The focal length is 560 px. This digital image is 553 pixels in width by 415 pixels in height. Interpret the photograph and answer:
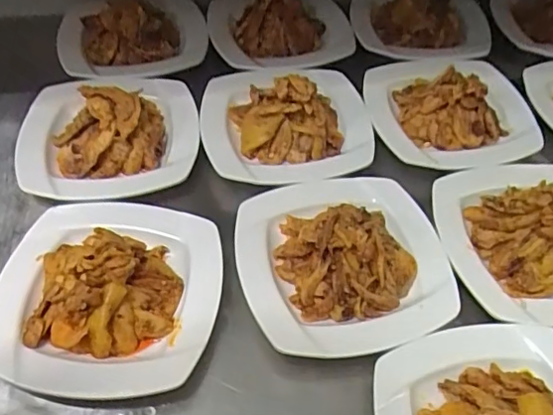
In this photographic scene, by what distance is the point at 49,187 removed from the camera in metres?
0.571

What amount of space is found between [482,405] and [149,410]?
27.2cm

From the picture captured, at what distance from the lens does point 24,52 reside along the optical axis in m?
0.709

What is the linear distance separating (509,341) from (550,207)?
0.131 m

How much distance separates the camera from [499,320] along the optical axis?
50.9 cm

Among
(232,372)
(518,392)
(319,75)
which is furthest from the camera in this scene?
(319,75)

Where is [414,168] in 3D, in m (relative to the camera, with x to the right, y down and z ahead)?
(0.150, -0.043, 0.606)

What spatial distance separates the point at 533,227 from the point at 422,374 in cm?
17.8

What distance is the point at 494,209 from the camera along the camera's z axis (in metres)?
0.569

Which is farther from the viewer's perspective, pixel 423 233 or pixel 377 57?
pixel 377 57

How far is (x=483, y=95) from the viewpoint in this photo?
619 millimetres

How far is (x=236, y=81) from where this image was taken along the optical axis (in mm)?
665

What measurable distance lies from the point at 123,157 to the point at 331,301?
263 millimetres

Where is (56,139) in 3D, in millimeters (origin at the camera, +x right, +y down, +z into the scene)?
(-239, -74, 605)

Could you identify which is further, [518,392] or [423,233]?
[423,233]

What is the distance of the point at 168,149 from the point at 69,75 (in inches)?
6.89

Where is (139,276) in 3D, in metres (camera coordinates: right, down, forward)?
(-0.122, 0.062, 0.499)

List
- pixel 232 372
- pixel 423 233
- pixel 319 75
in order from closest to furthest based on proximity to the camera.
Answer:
pixel 232 372, pixel 423 233, pixel 319 75

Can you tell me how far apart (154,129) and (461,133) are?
1.128 ft

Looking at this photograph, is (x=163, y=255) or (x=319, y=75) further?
(x=319, y=75)

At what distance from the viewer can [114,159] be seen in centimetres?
58.8

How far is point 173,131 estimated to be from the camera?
625 millimetres

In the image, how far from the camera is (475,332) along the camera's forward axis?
501 mm
